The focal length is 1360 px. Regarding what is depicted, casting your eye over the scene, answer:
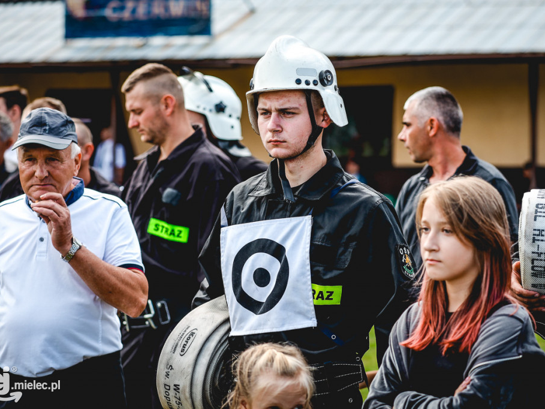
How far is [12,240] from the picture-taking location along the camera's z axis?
6177mm

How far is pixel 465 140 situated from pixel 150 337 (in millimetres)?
16927

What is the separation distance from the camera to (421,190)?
9662 millimetres

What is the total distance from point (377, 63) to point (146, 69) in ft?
45.5

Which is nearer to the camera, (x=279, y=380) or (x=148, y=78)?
(x=279, y=380)

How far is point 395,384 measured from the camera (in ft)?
15.3

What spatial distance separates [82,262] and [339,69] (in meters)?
19.0

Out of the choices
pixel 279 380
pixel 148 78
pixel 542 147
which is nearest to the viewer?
pixel 279 380

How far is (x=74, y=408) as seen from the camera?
19.9 feet

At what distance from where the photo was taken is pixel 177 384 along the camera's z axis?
5.62m

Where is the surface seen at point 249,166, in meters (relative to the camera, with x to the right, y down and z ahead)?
(-0.19, -0.31, 10.90)

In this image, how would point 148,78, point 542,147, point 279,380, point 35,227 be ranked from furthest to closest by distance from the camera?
point 542,147, point 148,78, point 35,227, point 279,380

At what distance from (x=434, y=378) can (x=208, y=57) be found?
21088mm

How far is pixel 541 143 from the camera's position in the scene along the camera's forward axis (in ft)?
78.8

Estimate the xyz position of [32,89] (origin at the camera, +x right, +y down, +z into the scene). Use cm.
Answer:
(-543, -261, 3058)

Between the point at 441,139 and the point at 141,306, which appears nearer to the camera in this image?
the point at 141,306

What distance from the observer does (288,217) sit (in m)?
5.67

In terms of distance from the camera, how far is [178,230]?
8.39 metres

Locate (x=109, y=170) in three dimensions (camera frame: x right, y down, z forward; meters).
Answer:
(-3.24, -0.68, 26.89)

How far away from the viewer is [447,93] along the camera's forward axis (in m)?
10.1

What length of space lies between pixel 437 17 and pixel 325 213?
1967cm

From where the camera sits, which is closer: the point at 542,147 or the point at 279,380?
the point at 279,380

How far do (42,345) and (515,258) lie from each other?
7.89 ft
